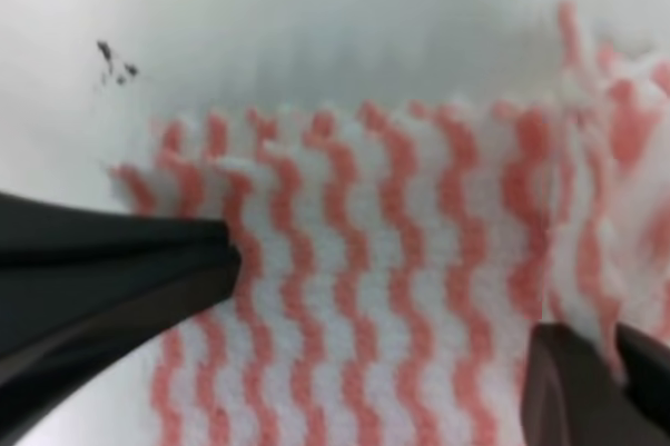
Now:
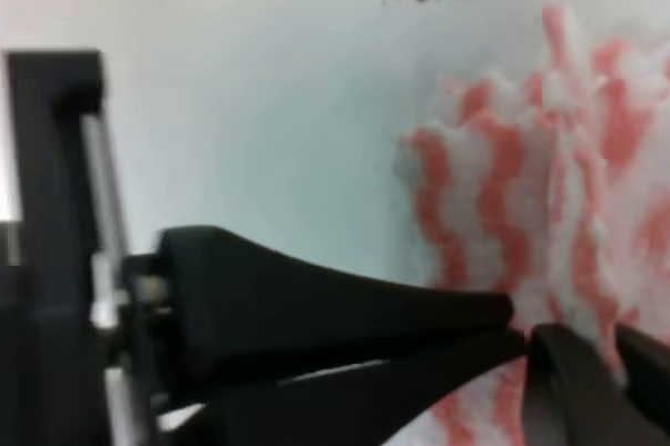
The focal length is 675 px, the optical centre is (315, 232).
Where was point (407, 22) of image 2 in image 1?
[114, 103]
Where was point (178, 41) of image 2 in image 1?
out of view
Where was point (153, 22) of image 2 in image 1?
out of view
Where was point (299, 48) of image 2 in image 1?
[39, 132]
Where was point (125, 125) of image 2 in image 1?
out of view
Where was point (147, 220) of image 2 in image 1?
out of view
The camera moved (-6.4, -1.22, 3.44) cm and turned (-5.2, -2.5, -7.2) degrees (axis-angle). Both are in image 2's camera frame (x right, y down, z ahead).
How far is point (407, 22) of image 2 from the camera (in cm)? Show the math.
In image 1: (114, 103)
Lens distortion: small
Without the rotation = (114, 103) rotated by (5.2, 2.5, 7.2) degrees = (163, 17)
Parallax in x = 163 - 407 = -244 px
Pixels from centre = 163 - 315 = -152 px
Depth = (focal length · move right - pixels from centre · move ahead) / parallax = (675 · (-6.4) - (-152) · 3.44) / (-244) = (-4320 - (-522.88)) / (-244) = -3797.12 / (-244) = 15.6 cm
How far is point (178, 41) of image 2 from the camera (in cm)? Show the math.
In image 1: out of view, so can't triangulate
Estimated depth ≈ 18.3 cm
